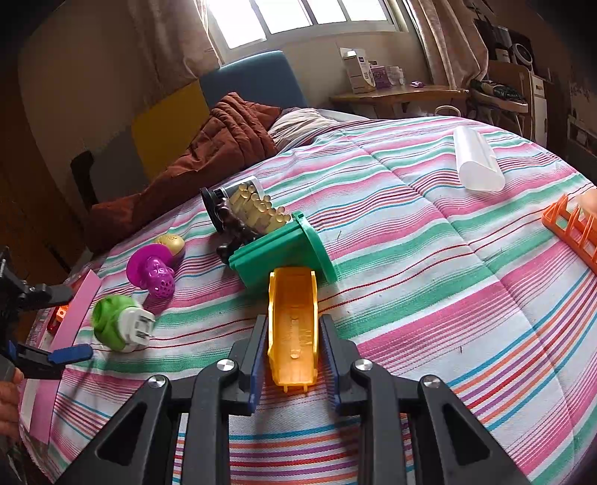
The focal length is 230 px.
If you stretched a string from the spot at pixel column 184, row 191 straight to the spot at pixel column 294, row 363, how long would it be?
around 40.0 cm
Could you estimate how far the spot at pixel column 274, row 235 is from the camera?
around 15.0 cm
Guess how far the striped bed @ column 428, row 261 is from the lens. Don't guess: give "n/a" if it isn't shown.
around 13.0 cm
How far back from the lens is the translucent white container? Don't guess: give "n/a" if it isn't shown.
around 15.0 cm
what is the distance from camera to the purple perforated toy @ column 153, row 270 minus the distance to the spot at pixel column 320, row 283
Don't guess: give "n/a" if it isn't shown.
around 3.9 cm
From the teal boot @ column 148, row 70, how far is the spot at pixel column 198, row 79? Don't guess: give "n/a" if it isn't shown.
n/a
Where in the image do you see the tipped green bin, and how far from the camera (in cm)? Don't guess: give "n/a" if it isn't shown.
column 283, row 254, 14.3 cm
